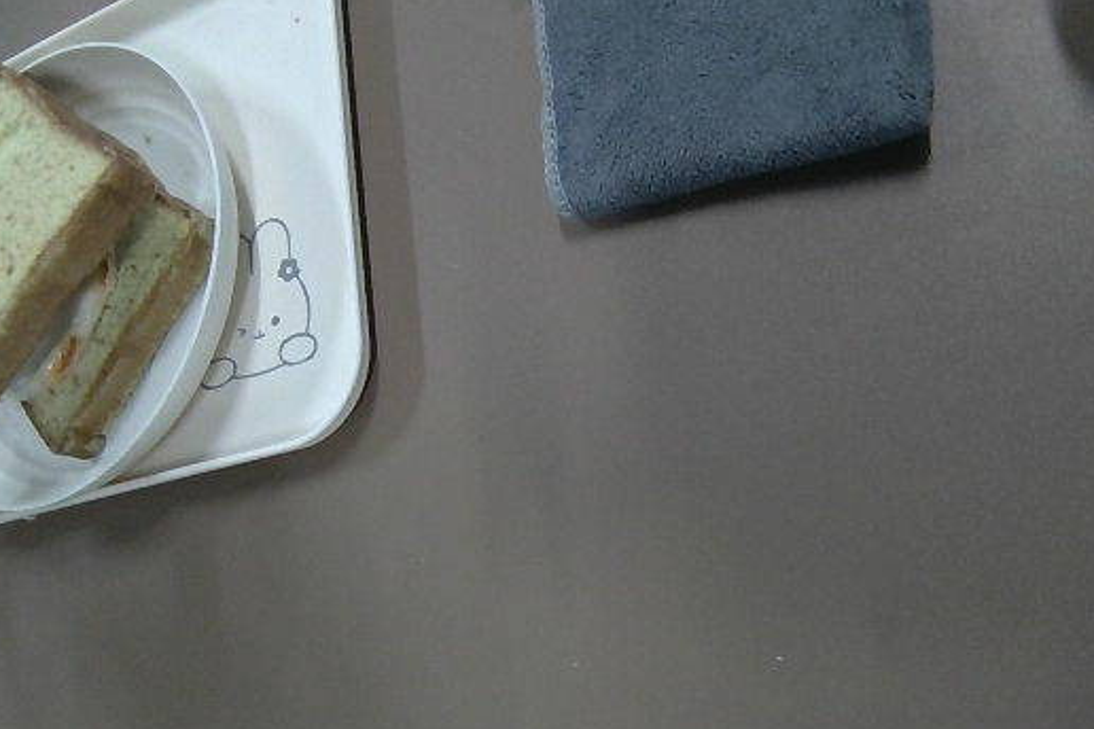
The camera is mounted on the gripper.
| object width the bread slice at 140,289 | 3.7cm. |
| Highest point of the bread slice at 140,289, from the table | 2.2cm. |
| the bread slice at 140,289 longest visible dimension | 11.5cm. |
